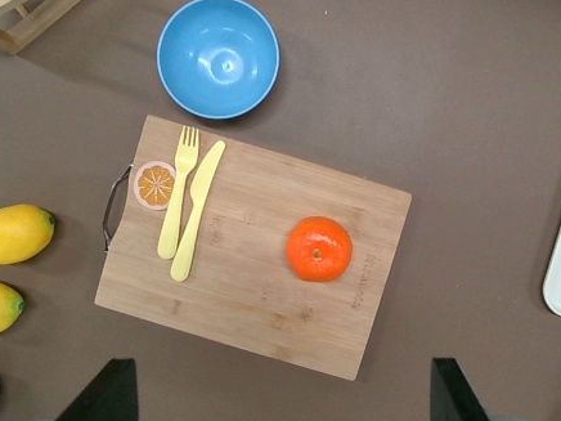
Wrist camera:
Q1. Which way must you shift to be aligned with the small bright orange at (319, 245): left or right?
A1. right

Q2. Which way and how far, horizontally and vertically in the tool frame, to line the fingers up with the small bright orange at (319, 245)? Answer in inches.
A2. 0.5 inches to the right / 1.6 inches down

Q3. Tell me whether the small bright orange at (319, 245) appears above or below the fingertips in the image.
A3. above

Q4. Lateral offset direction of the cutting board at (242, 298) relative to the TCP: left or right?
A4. left

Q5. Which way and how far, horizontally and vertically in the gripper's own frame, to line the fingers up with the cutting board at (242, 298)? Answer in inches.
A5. 3.1 inches to the left / 4.5 inches down

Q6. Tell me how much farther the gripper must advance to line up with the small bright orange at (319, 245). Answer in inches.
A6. roughly 14.6 inches

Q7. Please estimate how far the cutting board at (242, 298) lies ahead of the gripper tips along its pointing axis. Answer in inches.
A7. roughly 16.7 inches

